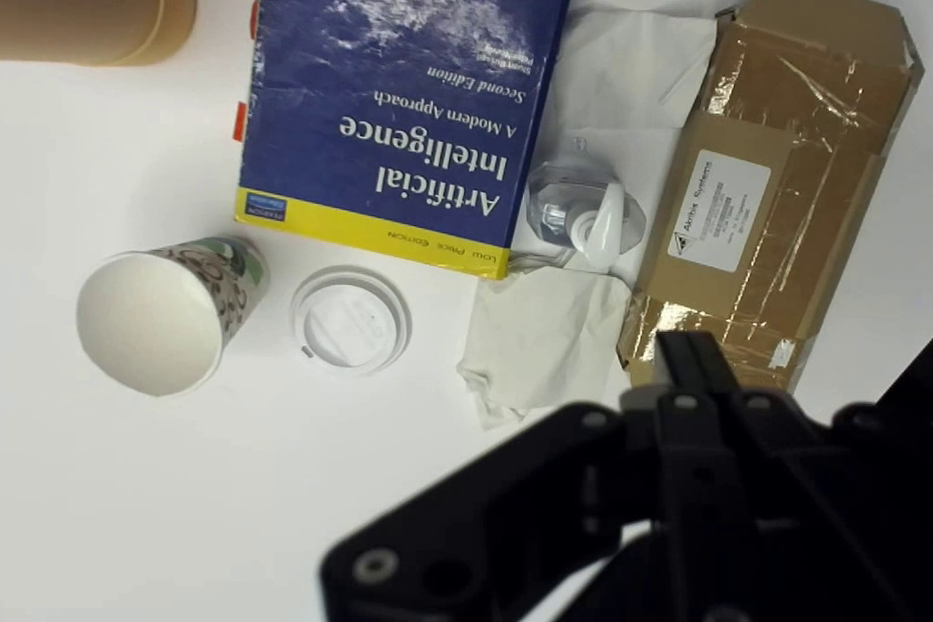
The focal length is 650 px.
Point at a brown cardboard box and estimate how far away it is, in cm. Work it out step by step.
Pixel: (817, 67)
Endpoints: (674, 160), (857, 232)
Span in the image = √((857 − 674)² + (232 − 160)²) = 197 px
True span ≈ 14.0 cm
Distance = focal length × true span ÷ span in the image = 650 × 14.0 ÷ 197 = 46.2 cm
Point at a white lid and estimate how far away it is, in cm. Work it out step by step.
Pixel: (347, 316)
Endpoints: (292, 321), (409, 321)
Span in the image = 409 − 292 = 117 px
True span ≈ 8.6 cm
Distance = focal length × true span ÷ span in the image = 650 × 8.6 ÷ 117 = 47.8 cm
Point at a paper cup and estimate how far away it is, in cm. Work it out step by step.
Pixel: (169, 300)
Endpoints: (163, 248), (189, 390)
Span in the image = √((189 − 163)² + (390 − 248)²) = 144 px
True span ≈ 8.7 cm
Distance = focal length × true span ÷ span in the image = 650 × 8.7 ÷ 144 = 39.3 cm
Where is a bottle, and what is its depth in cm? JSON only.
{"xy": [583, 215], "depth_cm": 36.5}
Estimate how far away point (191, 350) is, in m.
0.39
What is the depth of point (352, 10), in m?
0.40
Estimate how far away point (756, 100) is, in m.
0.43
